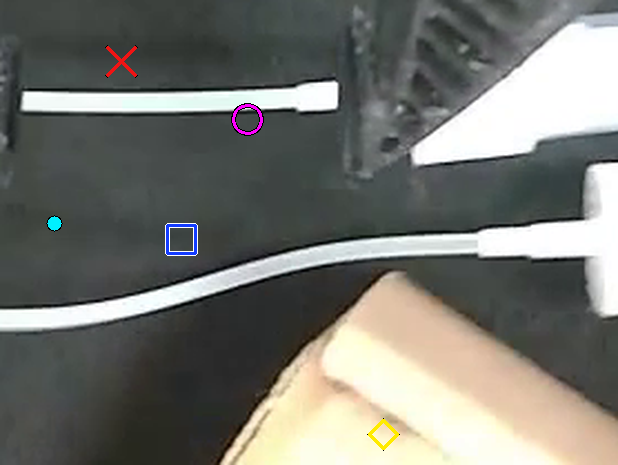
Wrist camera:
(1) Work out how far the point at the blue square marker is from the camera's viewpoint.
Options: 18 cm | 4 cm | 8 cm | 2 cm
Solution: 18 cm
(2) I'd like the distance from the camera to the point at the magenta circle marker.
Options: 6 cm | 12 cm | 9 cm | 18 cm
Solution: 18 cm
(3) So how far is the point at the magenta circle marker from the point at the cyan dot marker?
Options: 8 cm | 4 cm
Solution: 4 cm
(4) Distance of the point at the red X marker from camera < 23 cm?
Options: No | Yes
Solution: Yes
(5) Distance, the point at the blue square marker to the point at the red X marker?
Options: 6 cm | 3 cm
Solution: 3 cm
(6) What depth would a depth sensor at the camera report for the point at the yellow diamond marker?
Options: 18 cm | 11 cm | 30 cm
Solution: 18 cm
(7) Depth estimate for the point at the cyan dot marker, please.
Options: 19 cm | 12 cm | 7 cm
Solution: 19 cm
